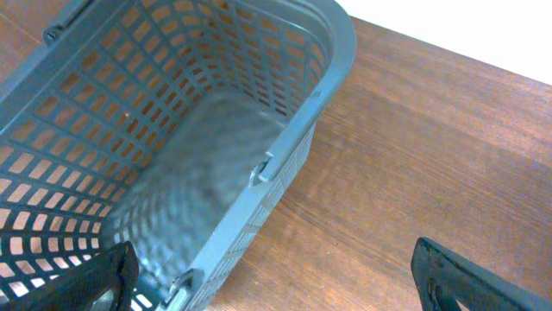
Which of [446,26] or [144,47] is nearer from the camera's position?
[144,47]

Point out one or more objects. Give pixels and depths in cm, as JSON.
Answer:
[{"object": "gray basket", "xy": [293, 148], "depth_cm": 21.3}]

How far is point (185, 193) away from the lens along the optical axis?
1.576 feet

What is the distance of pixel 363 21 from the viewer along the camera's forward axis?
58.6 cm

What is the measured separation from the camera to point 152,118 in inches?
18.18

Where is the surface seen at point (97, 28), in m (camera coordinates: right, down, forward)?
(-0.210, -0.148, 0.323)

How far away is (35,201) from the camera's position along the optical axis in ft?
1.193

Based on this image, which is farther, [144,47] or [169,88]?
[169,88]

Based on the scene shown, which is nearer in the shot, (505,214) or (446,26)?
(505,214)

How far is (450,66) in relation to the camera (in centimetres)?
52.4

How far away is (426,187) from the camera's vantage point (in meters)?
0.460

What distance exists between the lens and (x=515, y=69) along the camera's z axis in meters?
0.498

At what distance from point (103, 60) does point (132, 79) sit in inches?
1.90

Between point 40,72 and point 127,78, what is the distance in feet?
0.329

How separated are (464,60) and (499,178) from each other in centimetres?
23.0

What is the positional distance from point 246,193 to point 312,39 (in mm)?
175

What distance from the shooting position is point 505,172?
0.449 metres

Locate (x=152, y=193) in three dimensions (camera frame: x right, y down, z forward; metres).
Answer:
(-0.216, 0.065, 0.485)
